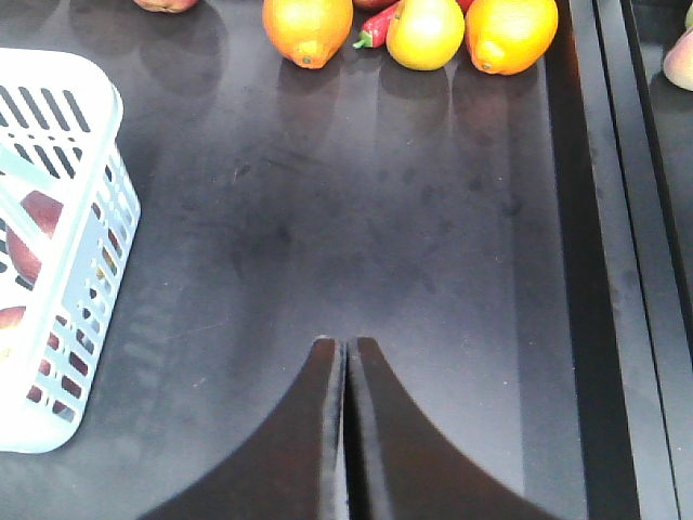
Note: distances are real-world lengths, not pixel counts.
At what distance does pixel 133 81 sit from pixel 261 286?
11.08 inches

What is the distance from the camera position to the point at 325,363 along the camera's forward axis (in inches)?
4.02

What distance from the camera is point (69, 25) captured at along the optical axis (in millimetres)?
613

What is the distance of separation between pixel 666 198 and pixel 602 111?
9.6 cm

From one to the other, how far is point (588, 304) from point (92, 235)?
379mm

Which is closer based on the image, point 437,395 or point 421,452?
point 421,452

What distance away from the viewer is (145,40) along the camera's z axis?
0.61m

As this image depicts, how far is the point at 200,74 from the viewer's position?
585mm

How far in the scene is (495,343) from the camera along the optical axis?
44.9 centimetres

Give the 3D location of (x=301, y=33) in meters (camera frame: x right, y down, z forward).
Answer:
(-0.045, -0.209, 0.535)

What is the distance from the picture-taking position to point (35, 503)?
37.8cm

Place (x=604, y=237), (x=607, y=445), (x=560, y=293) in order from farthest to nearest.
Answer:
(x=560, y=293) > (x=604, y=237) > (x=607, y=445)

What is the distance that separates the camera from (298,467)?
70 mm

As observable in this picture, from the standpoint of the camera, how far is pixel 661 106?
587mm

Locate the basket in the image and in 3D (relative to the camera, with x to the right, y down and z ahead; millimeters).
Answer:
(97, 271), at (-185, 21, 402)

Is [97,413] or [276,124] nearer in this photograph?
[97,413]

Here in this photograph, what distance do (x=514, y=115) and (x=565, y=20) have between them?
109 millimetres

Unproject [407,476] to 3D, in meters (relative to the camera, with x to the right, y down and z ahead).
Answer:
(0.008, 0.029, 0.068)
